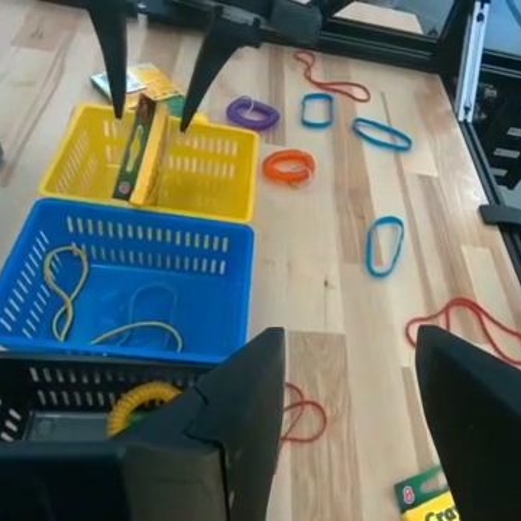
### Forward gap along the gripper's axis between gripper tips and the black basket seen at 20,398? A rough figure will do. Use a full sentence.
To be level with the black basket seen at 20,398, the gripper must still advance 14 centimetres.

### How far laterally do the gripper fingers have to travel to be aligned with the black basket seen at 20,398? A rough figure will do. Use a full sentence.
Compared with the fingertips, the black basket seen at 20,398 sits off to the side by 19 centimetres to the left.

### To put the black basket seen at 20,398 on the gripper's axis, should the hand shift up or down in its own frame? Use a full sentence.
For pointing at the black basket seen at 20,398, the required vertical shift in the end effector's frame is down.

